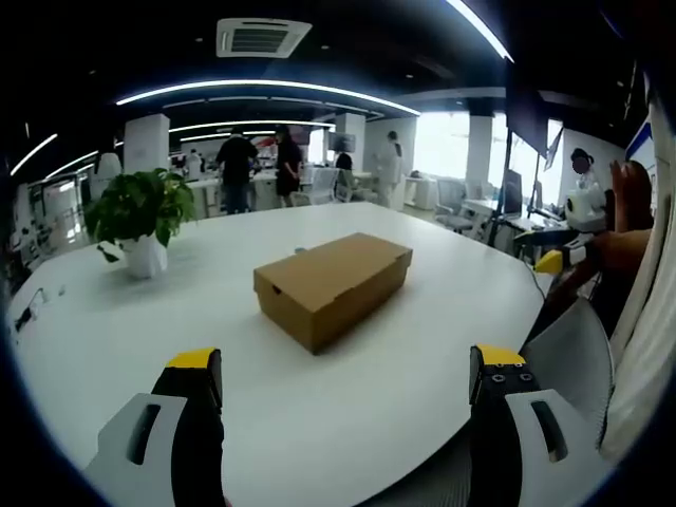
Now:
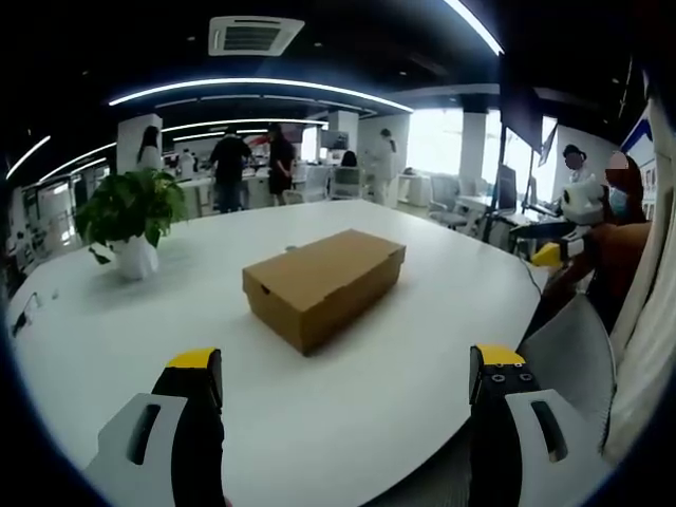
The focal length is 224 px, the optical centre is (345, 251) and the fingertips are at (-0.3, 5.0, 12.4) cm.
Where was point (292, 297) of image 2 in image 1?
[302, 297]
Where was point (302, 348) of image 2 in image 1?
[311, 347]
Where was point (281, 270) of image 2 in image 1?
[291, 272]
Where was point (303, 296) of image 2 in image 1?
[314, 297]
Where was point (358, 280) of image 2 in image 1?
[366, 282]
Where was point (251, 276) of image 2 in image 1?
[263, 276]
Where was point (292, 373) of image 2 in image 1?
[299, 372]
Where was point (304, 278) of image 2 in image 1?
[314, 279]
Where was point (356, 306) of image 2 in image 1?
[364, 308]
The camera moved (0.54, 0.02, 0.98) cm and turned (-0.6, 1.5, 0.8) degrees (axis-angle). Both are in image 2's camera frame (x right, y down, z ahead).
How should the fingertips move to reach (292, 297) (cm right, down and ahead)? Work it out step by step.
Same point in image 1: (302, 297)
Lens distortion: small
Without the rotation = (302, 297) rotated by (0.6, -1.5, -0.8) degrees = (297, 295)
Shift in x = 297 - 292 = 5 px, too small to triangulate
Depth ≈ 29.0 cm
Right of the camera ≈ -7.2 cm
Down from the camera ≈ 6.1 cm
Offset = (right, down, depth) - fingertips = (-7.2, 6.1, 29.0) - (-0.3, 5.0, 12.4) = (-6.9, 1.1, 16.6) cm
Is that point where the fingertips would close? no
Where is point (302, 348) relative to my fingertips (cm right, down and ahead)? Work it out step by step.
Same point in image 1: (311, 347)
Lens distortion: small
Without the rotation = (311, 347) rotated by (0.6, -1.5, -0.8) degrees = (306, 345)
Shift in x = 306 - 302 = 4 px, too small to triangulate
Depth ≈ 29.5 cm
Right of the camera ≈ -6.2 cm
Down from the camera ≈ 13.8 cm
Offset = (right, down, depth) - fingertips = (-6.2, 13.8, 29.5) - (-0.3, 5.0, 12.4) = (-5.9, 8.8, 17.1) cm
Is that point where the fingertips would close? no
